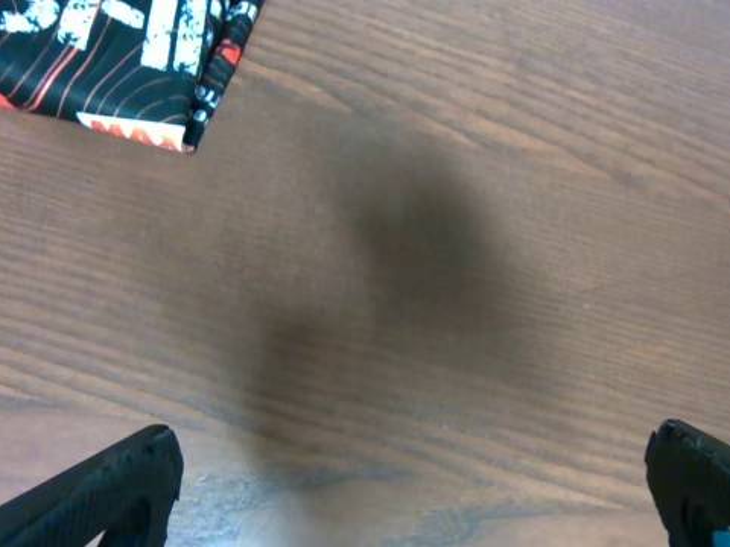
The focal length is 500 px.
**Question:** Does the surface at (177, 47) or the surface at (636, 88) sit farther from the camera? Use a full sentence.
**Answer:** Ranking the surface at (177, 47) and the surface at (636, 88) by depth, the farther comes out as the surface at (636, 88).

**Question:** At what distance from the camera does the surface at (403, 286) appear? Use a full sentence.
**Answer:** Looking through the camera, the surface at (403, 286) is about 25.2 cm away.

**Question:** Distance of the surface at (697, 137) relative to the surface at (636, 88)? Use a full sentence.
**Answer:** As the crow flies, the surface at (636, 88) to the surface at (697, 137) is 5.1 cm.

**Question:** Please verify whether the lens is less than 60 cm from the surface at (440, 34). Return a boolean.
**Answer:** true

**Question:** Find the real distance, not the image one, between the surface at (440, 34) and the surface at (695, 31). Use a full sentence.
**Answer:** The direct distance between the surface at (440, 34) and the surface at (695, 31) works out to 19.4 cm.

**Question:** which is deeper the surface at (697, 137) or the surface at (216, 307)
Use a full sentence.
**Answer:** Of the pair the surface at (697, 137) and the surface at (216, 307), the one farther out is the surface at (697, 137).

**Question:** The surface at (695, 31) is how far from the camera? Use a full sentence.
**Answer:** The photo places the surface at (695, 31) at a depth of 33.2 cm.

